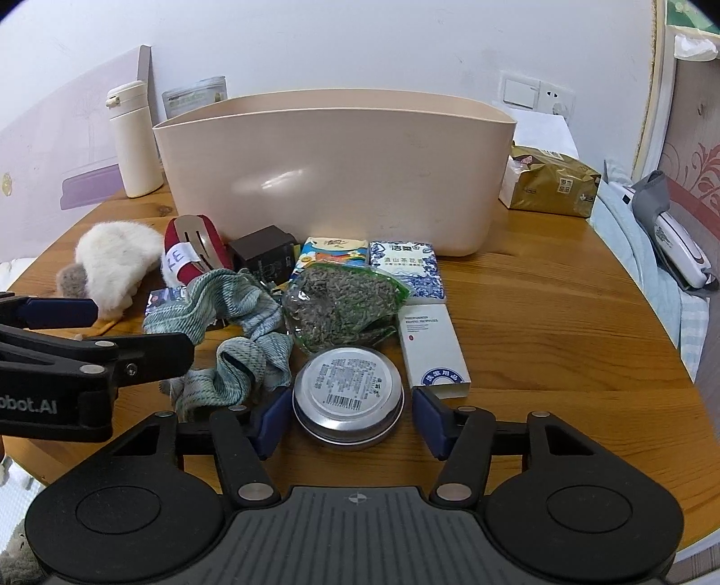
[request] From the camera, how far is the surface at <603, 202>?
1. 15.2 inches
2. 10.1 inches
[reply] 1
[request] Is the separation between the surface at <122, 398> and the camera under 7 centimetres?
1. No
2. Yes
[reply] 1
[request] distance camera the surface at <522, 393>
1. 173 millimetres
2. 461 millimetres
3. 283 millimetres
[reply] 1
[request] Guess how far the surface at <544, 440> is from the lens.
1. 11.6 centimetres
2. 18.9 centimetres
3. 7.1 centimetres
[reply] 3
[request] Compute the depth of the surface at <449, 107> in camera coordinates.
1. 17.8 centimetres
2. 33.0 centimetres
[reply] 2
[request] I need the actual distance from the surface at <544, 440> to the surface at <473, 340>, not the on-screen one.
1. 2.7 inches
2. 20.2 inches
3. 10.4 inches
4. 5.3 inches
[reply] 4
